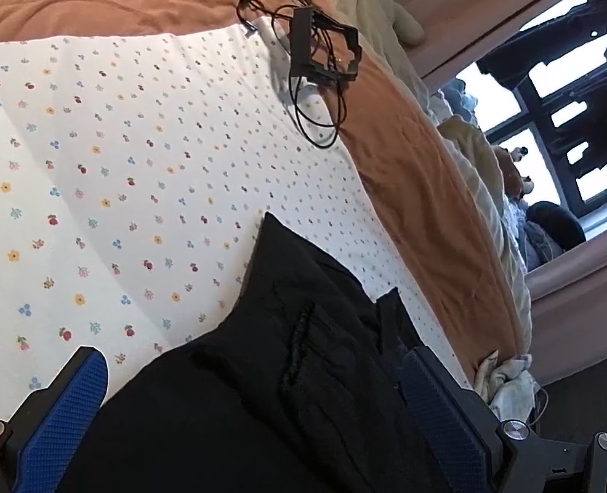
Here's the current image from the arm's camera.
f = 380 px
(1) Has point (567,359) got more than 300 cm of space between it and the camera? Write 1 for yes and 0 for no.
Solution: 0
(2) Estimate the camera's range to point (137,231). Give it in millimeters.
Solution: About 259 mm.
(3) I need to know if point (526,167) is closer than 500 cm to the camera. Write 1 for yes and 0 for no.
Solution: 1
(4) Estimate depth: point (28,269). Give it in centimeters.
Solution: I'd say 17 cm.
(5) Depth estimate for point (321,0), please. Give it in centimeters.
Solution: I'd say 63 cm.
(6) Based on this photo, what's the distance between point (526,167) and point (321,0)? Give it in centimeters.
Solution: 213 cm or so.
